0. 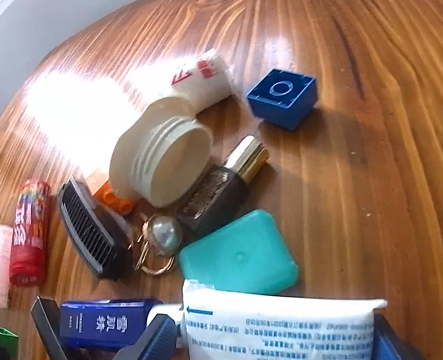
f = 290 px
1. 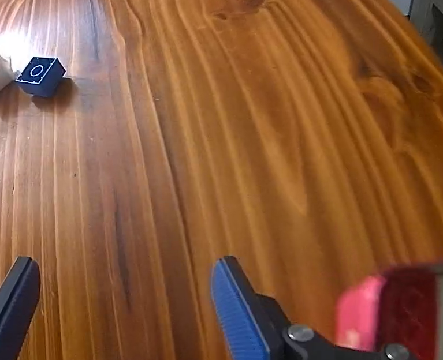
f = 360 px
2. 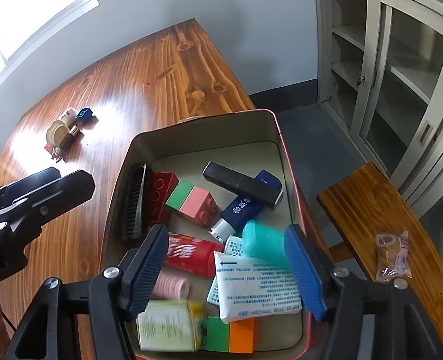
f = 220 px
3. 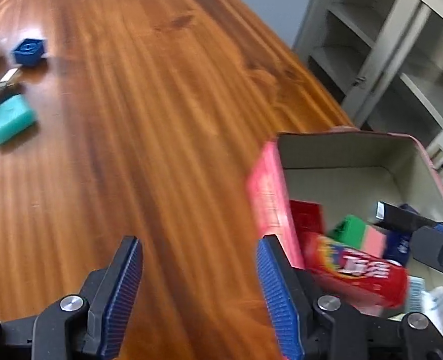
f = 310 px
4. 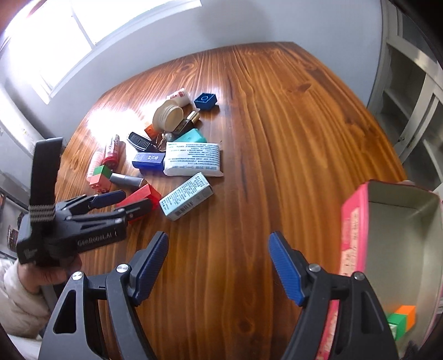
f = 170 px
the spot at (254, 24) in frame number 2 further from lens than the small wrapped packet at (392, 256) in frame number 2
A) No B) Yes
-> B
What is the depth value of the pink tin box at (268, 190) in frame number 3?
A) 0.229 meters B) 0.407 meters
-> A
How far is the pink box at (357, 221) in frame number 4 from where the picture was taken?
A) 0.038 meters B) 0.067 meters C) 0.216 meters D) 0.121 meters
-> D
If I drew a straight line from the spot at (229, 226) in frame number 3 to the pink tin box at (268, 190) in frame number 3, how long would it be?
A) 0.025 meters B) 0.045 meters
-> B
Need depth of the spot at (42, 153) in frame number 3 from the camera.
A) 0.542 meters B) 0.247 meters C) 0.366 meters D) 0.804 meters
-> B
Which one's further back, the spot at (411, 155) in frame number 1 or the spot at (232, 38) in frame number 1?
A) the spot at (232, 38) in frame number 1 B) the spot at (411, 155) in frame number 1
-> A
